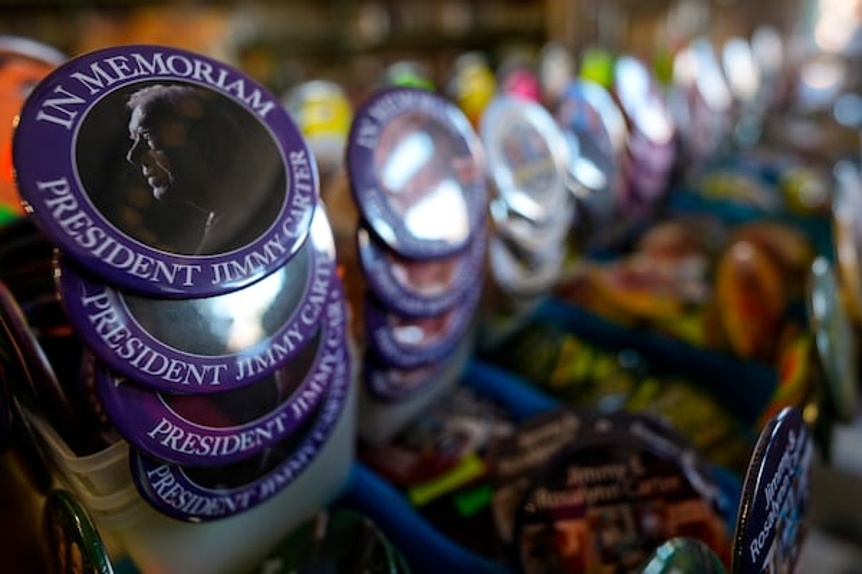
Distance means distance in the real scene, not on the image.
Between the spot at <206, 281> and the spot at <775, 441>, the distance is 148 mm.
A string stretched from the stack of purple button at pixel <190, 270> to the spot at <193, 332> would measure 16 mm.
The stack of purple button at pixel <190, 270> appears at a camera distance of 226 mm.
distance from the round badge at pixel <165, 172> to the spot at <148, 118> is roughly 14 mm
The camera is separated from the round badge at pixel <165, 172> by 232 mm.
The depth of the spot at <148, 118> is 231 mm.
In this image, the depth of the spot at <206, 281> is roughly 227 mm.
